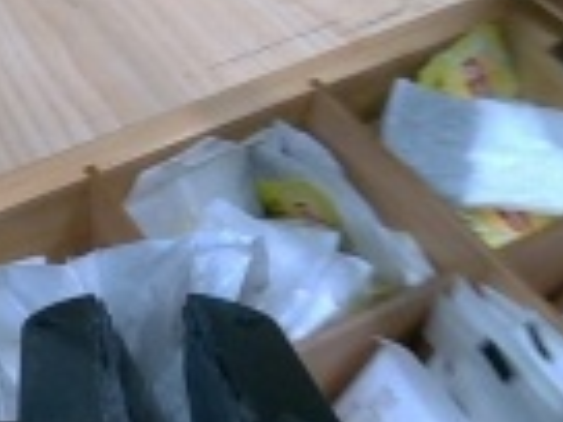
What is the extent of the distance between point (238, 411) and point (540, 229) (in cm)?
16.5

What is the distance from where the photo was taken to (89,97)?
13.97 inches

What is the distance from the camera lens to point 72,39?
377mm

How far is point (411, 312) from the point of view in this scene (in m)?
0.216

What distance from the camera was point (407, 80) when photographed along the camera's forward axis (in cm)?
28.0

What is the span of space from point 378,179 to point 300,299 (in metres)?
0.049

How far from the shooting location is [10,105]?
0.347 m

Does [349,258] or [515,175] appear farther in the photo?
[515,175]

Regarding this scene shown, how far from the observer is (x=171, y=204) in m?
0.241

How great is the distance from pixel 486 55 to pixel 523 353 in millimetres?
112

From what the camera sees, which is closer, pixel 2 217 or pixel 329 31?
pixel 2 217

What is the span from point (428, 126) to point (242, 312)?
0.565 ft

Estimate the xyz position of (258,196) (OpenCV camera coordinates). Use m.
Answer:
(-0.007, -0.004, 0.257)

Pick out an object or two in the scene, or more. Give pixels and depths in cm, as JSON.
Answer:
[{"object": "white paper tea sachet", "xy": [155, 316], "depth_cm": 10.5}]

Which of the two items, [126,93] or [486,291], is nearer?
[486,291]

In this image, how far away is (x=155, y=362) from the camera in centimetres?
9.9

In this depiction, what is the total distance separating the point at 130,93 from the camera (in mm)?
359

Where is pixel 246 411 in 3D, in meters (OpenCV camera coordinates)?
(-0.003, 0.018, 0.080)
